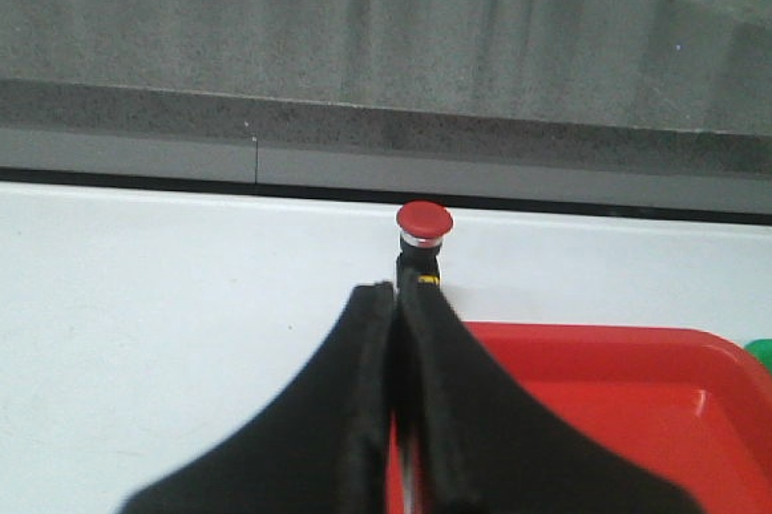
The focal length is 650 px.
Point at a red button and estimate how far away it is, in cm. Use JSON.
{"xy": [421, 218], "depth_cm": 43.9}
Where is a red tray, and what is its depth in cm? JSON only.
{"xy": [678, 400], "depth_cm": 42.2}
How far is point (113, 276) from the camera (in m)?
0.468
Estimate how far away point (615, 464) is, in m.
0.065
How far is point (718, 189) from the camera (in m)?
0.615
